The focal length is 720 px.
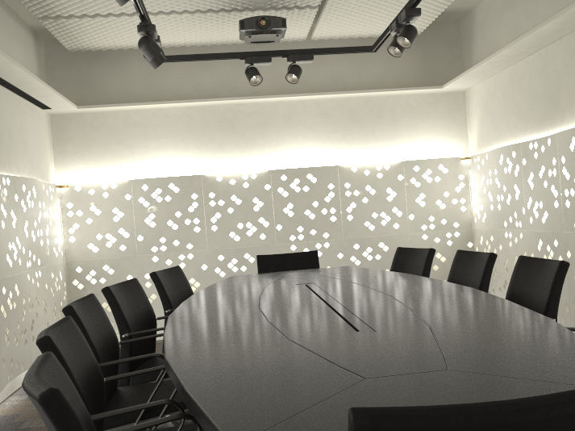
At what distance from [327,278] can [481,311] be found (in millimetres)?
1628

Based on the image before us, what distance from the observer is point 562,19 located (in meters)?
4.10

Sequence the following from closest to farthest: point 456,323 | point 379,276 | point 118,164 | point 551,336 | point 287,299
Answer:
point 551,336, point 456,323, point 287,299, point 379,276, point 118,164

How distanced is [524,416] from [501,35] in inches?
204

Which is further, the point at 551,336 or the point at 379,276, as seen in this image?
the point at 379,276

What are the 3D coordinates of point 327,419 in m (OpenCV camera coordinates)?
(0.07, 0.35, 1.22)

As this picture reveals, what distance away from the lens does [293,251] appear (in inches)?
248

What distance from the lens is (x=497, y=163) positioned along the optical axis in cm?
567

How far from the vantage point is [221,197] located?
6234 millimetres

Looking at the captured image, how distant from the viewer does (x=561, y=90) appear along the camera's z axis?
465 cm

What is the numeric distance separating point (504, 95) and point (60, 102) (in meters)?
3.51

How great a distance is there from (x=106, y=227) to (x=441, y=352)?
485cm

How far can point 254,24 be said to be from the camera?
4.90 metres

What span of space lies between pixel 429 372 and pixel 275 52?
3.57 m

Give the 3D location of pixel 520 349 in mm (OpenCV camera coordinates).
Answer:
(544, 311, 1645)

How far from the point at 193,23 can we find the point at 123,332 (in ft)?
9.69

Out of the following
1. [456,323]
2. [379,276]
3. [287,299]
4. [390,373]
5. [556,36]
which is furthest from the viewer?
[556,36]

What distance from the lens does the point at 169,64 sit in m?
6.34

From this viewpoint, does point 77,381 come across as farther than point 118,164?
No

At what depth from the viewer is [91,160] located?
6.28m

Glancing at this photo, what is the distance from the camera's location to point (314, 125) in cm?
644

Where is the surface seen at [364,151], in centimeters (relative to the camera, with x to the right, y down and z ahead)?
(70, -58, 647)
